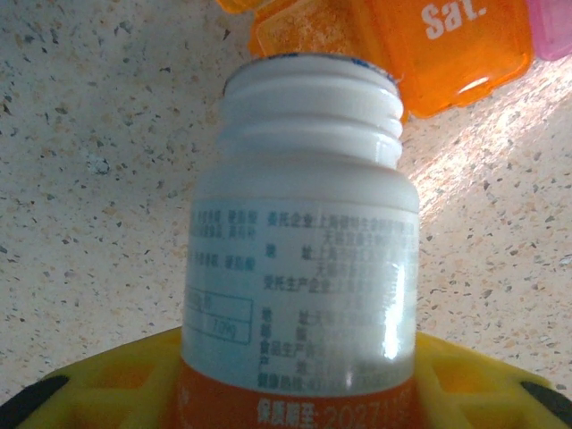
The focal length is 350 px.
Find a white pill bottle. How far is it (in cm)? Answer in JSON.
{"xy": [300, 297], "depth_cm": 5.4}
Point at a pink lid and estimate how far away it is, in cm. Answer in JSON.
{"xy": [550, 15], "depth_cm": 7.4}
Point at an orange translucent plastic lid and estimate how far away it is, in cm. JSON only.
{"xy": [450, 51], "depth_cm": 7.8}
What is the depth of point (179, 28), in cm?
9.9
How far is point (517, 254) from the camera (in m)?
0.129
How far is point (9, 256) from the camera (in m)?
0.145
